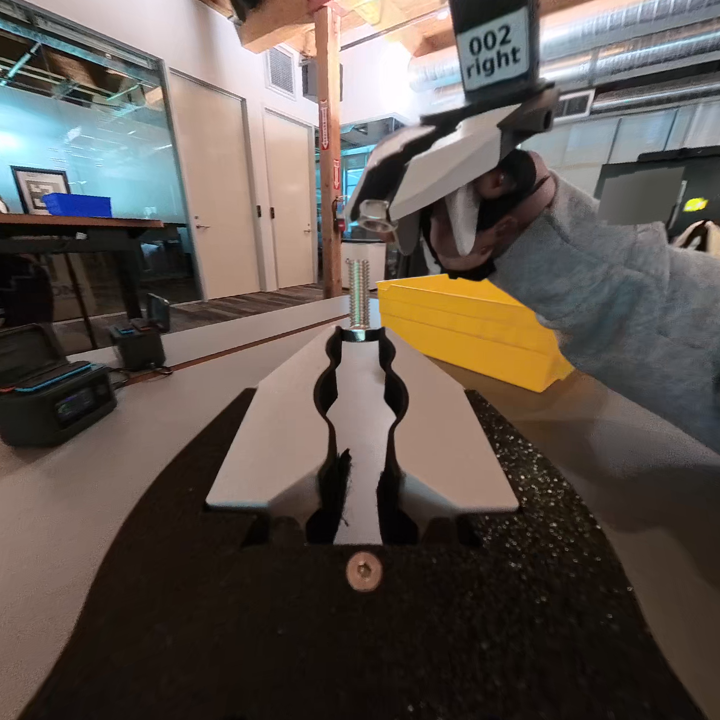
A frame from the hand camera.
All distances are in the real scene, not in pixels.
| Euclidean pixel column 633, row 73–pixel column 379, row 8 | 3.161m |
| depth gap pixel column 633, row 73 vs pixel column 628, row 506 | 3.467m |
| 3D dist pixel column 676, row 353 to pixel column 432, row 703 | 0.287m |
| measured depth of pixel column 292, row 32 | 3.304m |
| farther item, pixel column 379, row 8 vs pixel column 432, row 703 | Pixel column 379, row 8 |
